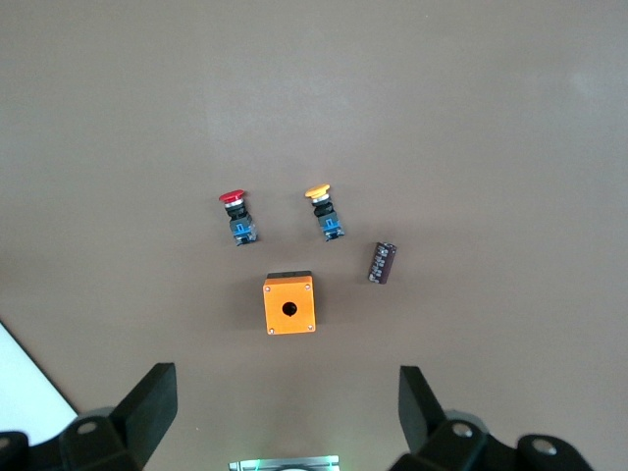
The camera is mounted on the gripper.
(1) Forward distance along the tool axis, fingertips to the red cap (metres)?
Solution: 0.410 m
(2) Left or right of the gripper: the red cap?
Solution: left
